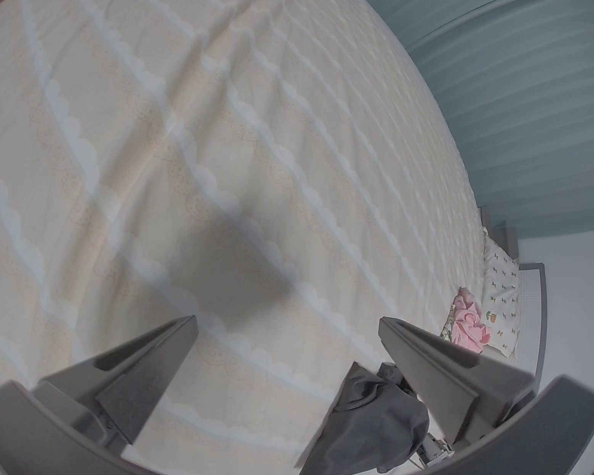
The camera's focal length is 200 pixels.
depth check: pixel (244, 355) beyond pixel (314, 405)?
no

How far does the camera sit from pixel (415, 137), in inches?
16.6 inches

between pixel (169, 99) and pixel (369, 222) which is further from camera
pixel (369, 222)

Estimate the camera's range to pixel (178, 140). Measure in inches.
4.9 inches

Using depth, how far is pixel (178, 140) from pixel (148, 328), in inches?
5.4 inches

